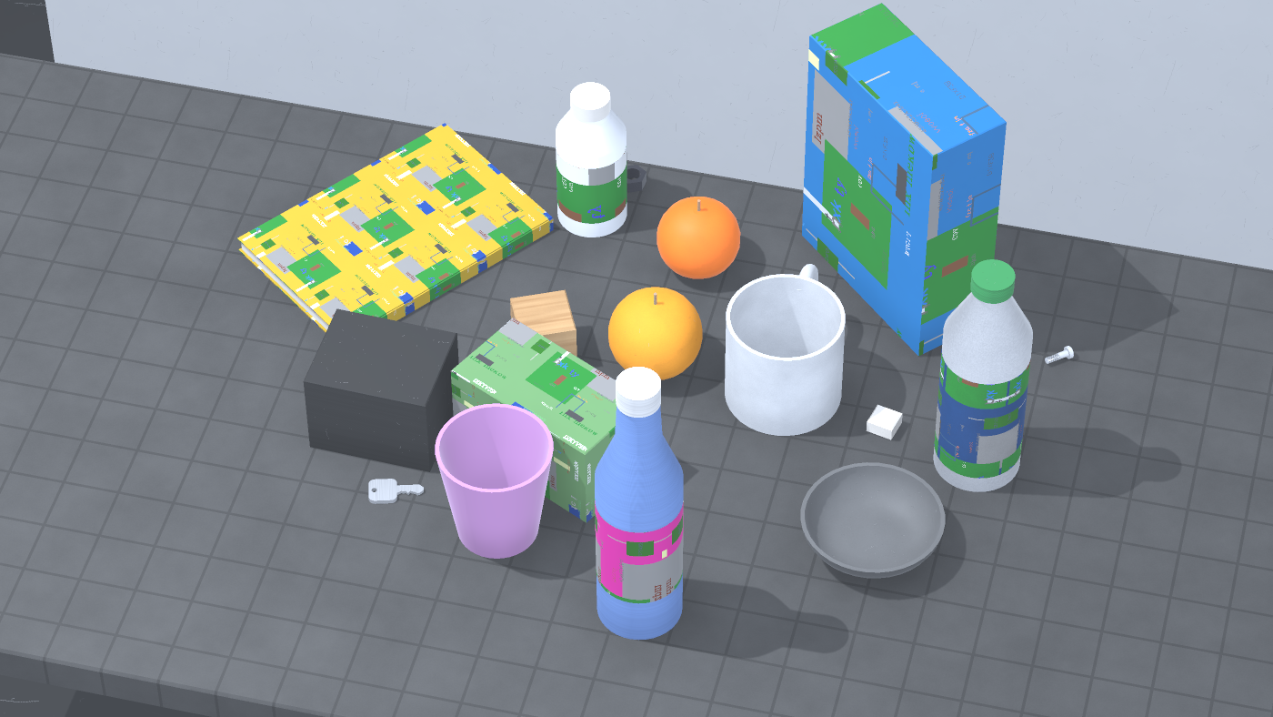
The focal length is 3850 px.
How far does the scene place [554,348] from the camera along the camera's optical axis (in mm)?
2765

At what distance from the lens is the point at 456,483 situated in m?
2.664

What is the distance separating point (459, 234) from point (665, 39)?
1.649ft

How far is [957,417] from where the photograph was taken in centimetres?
272.1

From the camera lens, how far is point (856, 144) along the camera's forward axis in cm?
280.3

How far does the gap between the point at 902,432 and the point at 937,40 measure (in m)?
0.587

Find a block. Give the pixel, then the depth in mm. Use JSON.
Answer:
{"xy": [884, 422], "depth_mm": 2799}

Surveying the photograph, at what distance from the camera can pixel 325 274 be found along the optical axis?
290.2 centimetres

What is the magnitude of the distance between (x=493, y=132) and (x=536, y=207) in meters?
0.566

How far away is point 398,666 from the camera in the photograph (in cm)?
266.3

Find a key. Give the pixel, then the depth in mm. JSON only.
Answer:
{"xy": [389, 490], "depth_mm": 2768}

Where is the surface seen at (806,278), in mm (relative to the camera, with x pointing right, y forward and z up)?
(124, 2803, 58)

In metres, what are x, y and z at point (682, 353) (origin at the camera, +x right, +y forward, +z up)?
(0.033, 2.809, 0.004)

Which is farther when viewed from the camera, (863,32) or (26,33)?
(26,33)

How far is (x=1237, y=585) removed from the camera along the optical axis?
2.709 meters

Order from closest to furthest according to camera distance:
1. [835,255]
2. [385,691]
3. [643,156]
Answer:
[385,691] → [835,255] → [643,156]

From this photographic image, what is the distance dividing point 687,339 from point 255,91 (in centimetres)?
86.3

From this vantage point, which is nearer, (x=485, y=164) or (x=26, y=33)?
(x=485, y=164)

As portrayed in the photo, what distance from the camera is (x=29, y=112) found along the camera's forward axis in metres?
3.043
